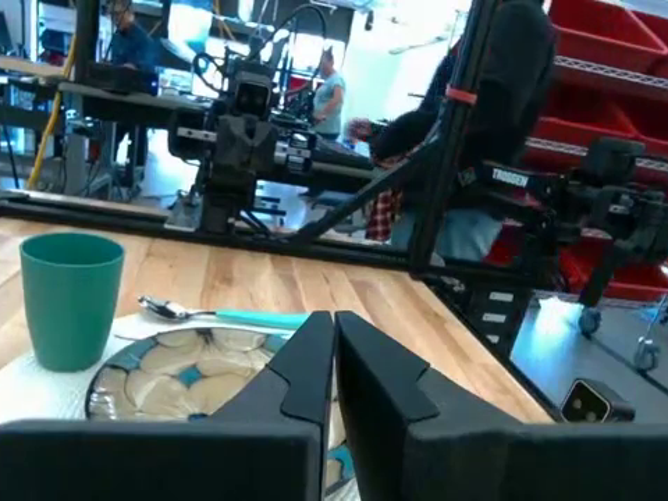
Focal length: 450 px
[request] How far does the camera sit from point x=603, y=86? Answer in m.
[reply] Depth: 1.924 m.
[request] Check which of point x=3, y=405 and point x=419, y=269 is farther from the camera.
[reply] That would be point x=419, y=269.
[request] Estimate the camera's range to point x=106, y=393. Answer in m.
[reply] Around 0.312 m.
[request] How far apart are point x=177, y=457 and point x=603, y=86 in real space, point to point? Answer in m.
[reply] Roughly 2.292 m.
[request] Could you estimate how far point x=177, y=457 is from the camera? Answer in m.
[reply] Looks like 0.033 m.
